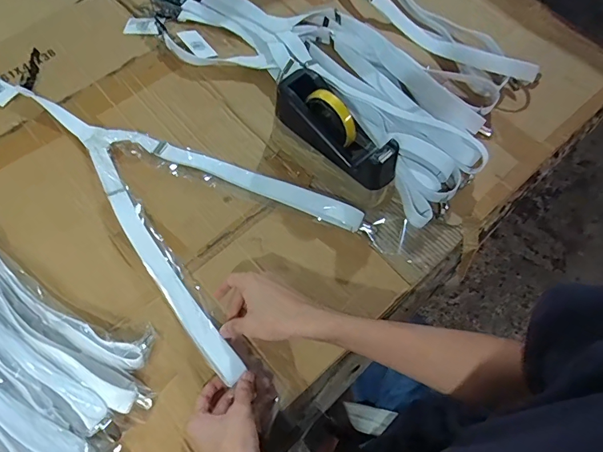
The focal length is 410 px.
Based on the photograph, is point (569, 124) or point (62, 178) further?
point (569, 124)

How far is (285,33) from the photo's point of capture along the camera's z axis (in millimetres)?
686

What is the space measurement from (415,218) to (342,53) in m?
0.31

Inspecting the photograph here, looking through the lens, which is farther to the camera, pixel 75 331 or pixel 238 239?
pixel 238 239

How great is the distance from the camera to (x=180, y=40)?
68.5 cm

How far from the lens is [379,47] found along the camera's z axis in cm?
64.3

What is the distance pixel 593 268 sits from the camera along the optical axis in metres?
1.53

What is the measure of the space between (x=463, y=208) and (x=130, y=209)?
468mm

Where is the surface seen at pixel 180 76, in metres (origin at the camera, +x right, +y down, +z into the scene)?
(-0.202, -0.250, 0.678)

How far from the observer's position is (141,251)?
20.99 inches

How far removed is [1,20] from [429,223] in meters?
0.85

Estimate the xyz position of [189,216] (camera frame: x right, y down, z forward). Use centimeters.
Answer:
(-16.1, -1.3, 57.9)

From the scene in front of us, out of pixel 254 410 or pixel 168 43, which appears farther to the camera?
pixel 168 43

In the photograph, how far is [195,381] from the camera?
0.48 metres

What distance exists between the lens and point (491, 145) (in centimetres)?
64.5

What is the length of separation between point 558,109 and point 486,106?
0.32 metres

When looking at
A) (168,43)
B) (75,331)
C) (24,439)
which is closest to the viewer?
(24,439)

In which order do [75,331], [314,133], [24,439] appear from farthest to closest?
[314,133]
[75,331]
[24,439]

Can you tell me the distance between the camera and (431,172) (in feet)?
1.93

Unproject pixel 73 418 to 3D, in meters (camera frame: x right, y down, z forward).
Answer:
(-0.241, 0.204, 0.426)

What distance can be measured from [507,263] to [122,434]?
1.38 metres

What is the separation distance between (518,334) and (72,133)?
1.39 meters

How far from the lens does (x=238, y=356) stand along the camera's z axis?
0.47 meters
